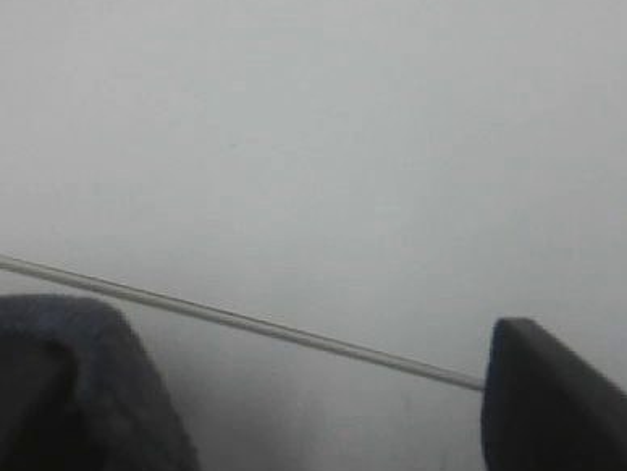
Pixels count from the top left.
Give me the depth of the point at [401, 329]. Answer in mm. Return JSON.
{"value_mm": 198}

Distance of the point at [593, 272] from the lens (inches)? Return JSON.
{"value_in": 8.2}

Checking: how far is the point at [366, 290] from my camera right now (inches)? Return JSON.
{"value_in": 8.0}

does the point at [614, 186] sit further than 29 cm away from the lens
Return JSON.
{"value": false}

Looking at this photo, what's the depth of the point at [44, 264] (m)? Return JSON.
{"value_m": 0.201}

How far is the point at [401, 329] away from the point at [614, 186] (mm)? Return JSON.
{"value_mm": 75}

